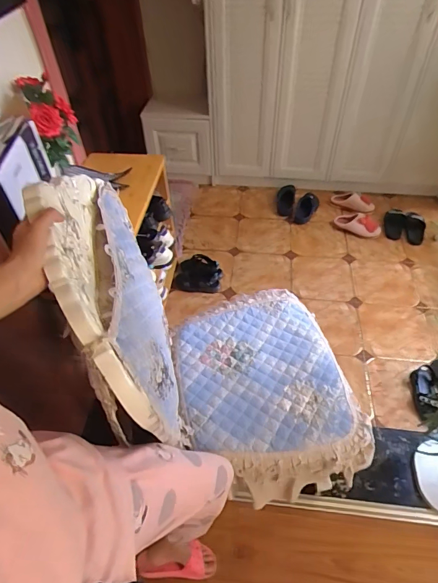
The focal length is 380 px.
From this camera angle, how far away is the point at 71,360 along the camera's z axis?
50.46 inches

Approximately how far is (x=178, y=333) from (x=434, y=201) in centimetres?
182.3

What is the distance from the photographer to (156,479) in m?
0.623

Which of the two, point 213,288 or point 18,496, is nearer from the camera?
point 18,496

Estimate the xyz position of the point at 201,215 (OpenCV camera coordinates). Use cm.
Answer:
(-9.5, -42.4, 211.5)

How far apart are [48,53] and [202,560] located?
64.89 inches

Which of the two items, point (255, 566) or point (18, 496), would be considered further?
point (255, 566)

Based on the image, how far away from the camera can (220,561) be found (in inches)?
45.33

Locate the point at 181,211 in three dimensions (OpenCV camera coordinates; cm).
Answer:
(-21.1, -45.1, 214.3)

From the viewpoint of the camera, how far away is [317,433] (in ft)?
2.962

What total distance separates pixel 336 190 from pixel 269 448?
1.690m

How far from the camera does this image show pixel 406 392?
4.805 ft

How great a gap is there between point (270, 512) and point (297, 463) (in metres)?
0.462

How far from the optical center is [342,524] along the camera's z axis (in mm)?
1199

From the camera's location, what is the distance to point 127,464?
58.8cm

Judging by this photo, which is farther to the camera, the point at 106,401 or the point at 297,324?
the point at 297,324

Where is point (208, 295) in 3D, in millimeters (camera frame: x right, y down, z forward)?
(-47, 19, 1766)

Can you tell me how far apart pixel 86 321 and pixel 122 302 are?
11.8cm

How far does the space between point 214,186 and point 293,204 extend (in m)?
0.469

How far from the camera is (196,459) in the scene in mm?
745

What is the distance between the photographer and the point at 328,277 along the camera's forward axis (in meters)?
1.812

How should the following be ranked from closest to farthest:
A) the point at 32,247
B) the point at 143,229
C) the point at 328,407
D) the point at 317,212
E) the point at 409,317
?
the point at 32,247, the point at 328,407, the point at 143,229, the point at 409,317, the point at 317,212

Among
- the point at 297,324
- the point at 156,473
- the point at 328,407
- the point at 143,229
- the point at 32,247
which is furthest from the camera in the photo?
the point at 143,229
